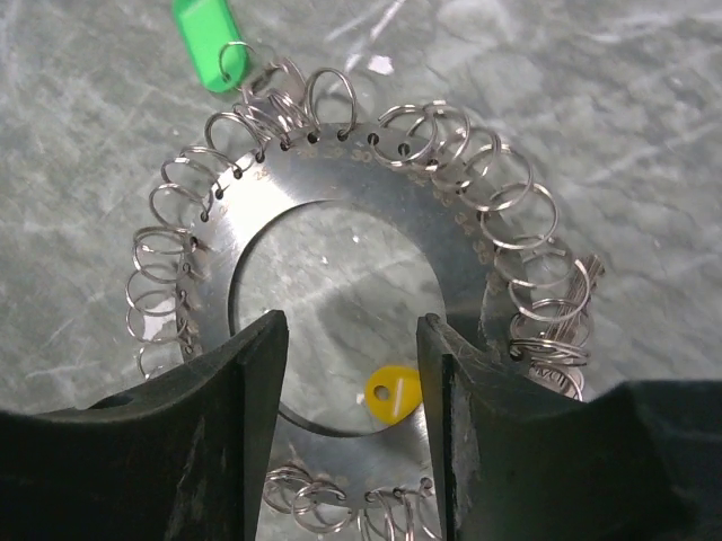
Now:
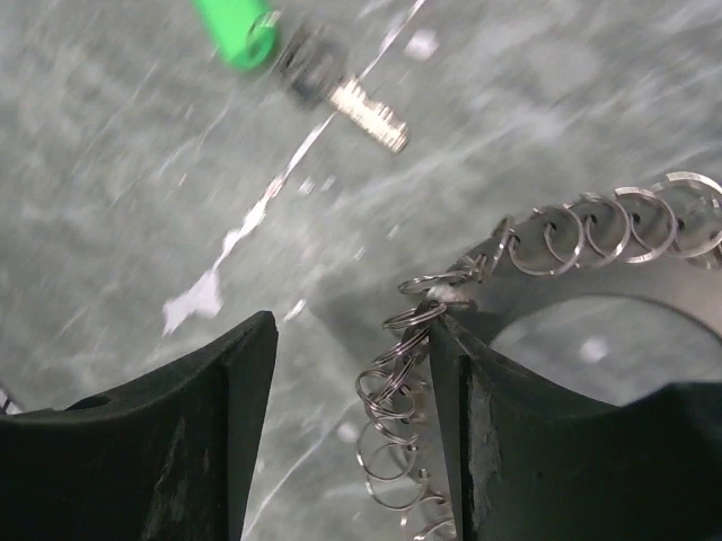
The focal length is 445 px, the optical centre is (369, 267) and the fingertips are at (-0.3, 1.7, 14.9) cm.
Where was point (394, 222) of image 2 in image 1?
[356, 229]
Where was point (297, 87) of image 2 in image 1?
[269, 108]
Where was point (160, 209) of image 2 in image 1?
[145, 221]
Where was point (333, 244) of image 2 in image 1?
[300, 252]
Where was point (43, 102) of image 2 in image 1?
[51, 126]
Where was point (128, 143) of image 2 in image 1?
[120, 161]
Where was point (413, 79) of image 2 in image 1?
[374, 94]
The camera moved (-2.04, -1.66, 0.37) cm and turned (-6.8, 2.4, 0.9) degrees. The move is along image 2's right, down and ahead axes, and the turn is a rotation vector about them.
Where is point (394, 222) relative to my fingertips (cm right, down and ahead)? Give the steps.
In image 1: (356, 229)
Lens distortion: small
With the camera's turn undone = (356, 229) rotated by (6.8, -2.4, -0.9) degrees = (336, 175)
Shift in x = 336 - 394 = -58 px
Pixels from centre = 336 - 369 = -33 px
Depth = (focal length * move right - pixels from centre * move ahead) / shift = (445 * (-2.04) - (-33) * 0.37) / (-58) = (-907.8 - (-12.21)) / (-58) = -895.59 / (-58) = 15.4 cm
Right of the camera = (x - centre x) * depth / focal length = (394 - 369) * 15.4 / 445 = 0.9 cm
Down from the camera = (y - centre y) * depth / focal length = (222 - 267) * 15.4 / 445 = -1.6 cm
Offset = (right, down, depth) - fingertips = (0.9, -1.6, 15.4) - (-0.3, 1.7, 14.9) = (1.2, -3.3, 0.5) cm
Between the fingers? no
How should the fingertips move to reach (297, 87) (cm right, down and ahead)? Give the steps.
In image 1: (269, 108)
Lens distortion: small
With the camera's turn undone = (269, 108) rotated by (6.8, -2.4, -0.9) degrees = (240, 45)
Shift in x = 240 - 297 = -57 px
Pixels from centre = 240 - 369 = -129 px
Depth = (focal length * move right - pixels from centre * move ahead) / shift = (445 * (-2.04) - (-129) * 0.37) / (-57) = (-907.8 - (-47.73)) / (-57) = -860.07 / (-57) = 15.1 cm
Right of the camera = (x - centre x) * depth / focal length = (297 - 369) * 15.1 / 445 = -2.4 cm
Down from the camera = (y - centre y) * depth / focal length = (87 - 267) * 15.1 / 445 = -6.1 cm
Offset = (right, down, depth) - fingertips = (-2.4, -6.1, 15.1) - (-0.3, 1.7, 14.9) = (-2.1, -7.8, 0.2) cm
Between the fingers? no
